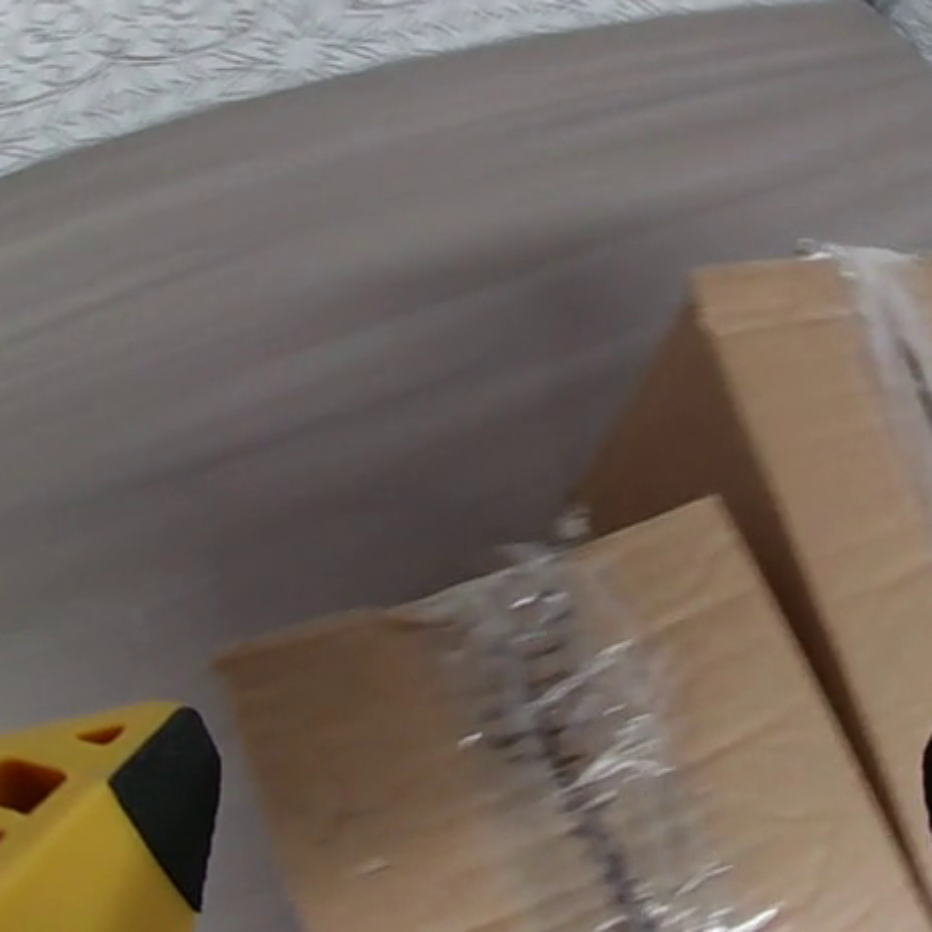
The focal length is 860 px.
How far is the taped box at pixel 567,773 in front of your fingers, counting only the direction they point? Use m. 0.052
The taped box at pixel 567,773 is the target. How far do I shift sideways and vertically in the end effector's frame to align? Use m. left by 0.001; down by 0.076
